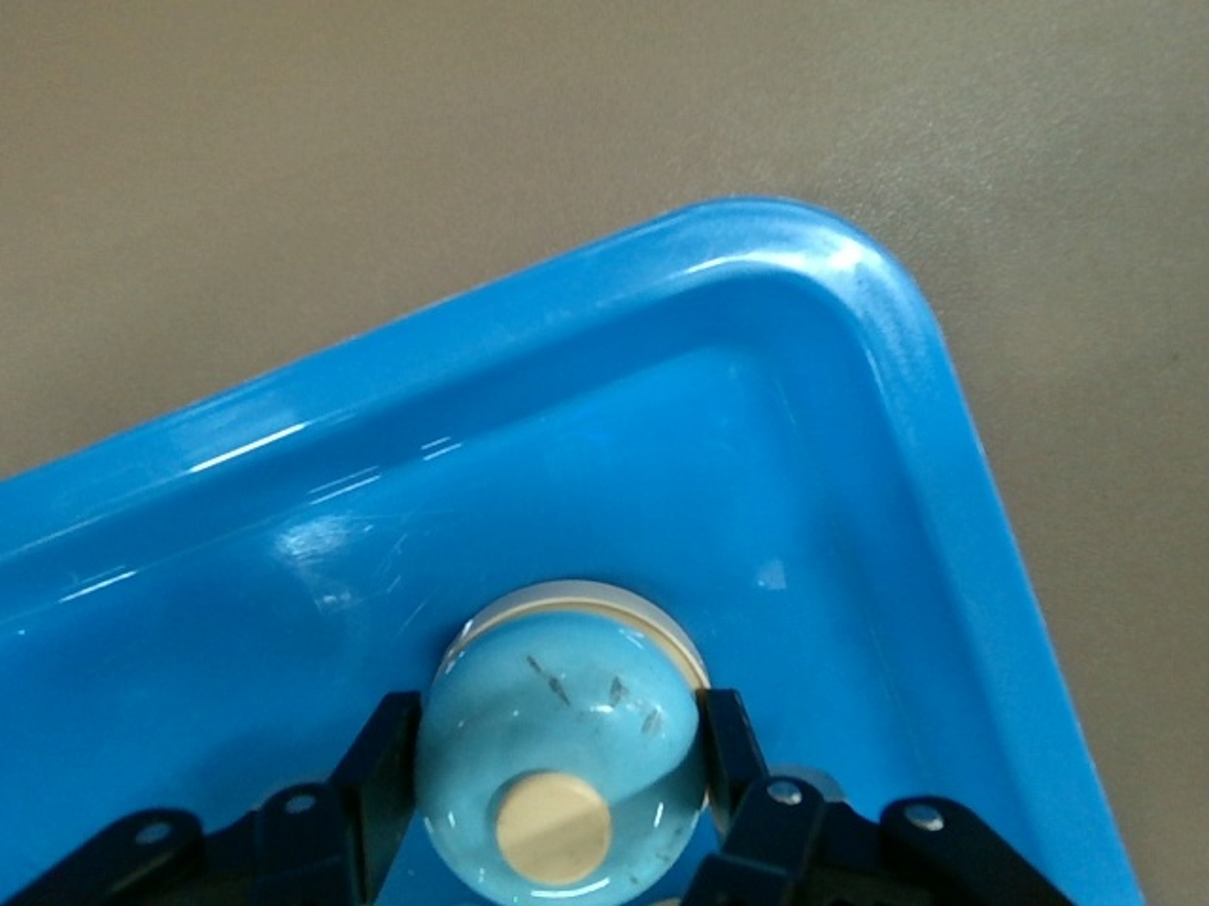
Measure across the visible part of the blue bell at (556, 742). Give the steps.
True size ~ 5.3 cm
Edges: (416, 742), (701, 742)
Size in the image = 701 - 416 = 285 px
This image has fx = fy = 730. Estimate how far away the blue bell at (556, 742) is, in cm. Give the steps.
Distance = focal length * true size / size in the image = 730 * 5.3 / 285 = 13.6 cm
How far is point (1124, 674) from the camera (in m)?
0.165
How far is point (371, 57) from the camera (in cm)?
16.0
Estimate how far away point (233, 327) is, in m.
0.165
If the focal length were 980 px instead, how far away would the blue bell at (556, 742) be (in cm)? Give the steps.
Distance = focal length * true size / size in the image = 980 * 5.3 / 285 = 18.2 cm
